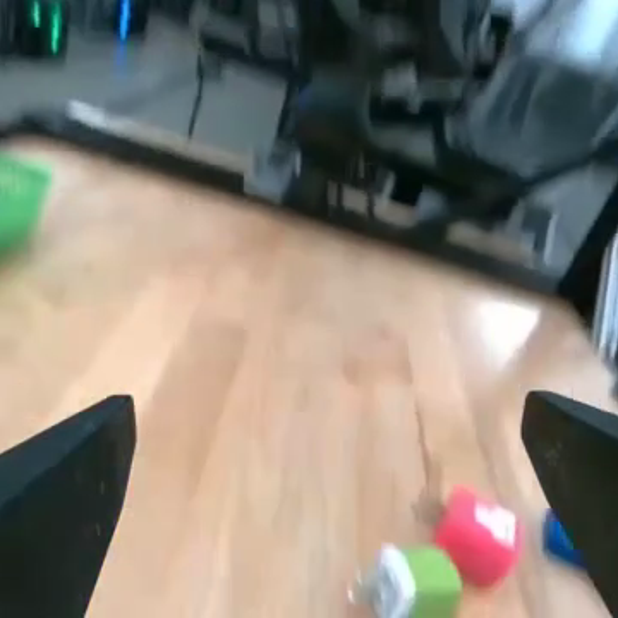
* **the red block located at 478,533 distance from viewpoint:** 29.7cm.
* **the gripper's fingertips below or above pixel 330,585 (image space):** Above.
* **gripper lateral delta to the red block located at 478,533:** Right: 9.8cm.
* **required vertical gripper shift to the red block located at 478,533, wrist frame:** Down: 15.6cm.
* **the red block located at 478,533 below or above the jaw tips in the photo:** Below.
